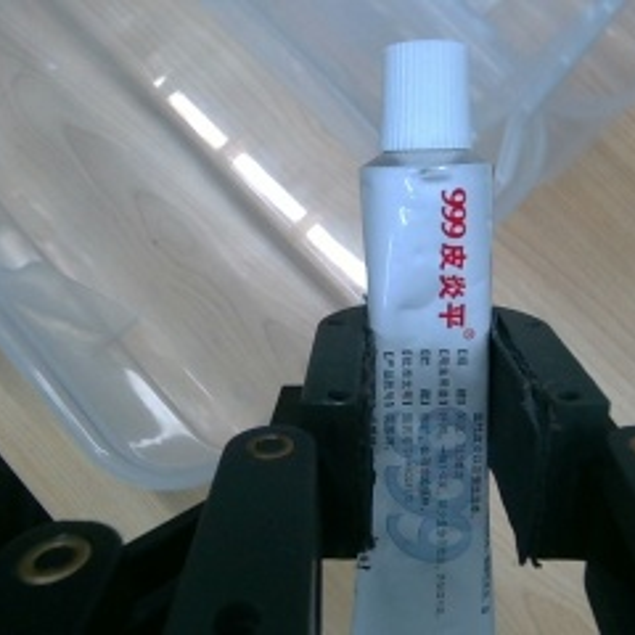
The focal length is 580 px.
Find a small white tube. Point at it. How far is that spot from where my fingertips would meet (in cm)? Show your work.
Where the fingertips would meet: pixel (425, 350), depth ~ 11.2 cm
Small white tube: pixel (424, 588), depth ~ 9.8 cm
Forward = object depth - fingertip depth = 9.8 - 11.2 = -1.4 cm
Right of the fingertips ~ -0.1 cm
Down from the fingertips ~ 4.0 cm
Distance = sqrt(forward**2 + right**2 + down**2) = sqrt((-1.4)**2 + (-0.1)**2 + 4.0**2) = 4.2 cm
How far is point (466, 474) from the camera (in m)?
0.097
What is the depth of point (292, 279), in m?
0.289
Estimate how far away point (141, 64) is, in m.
0.310
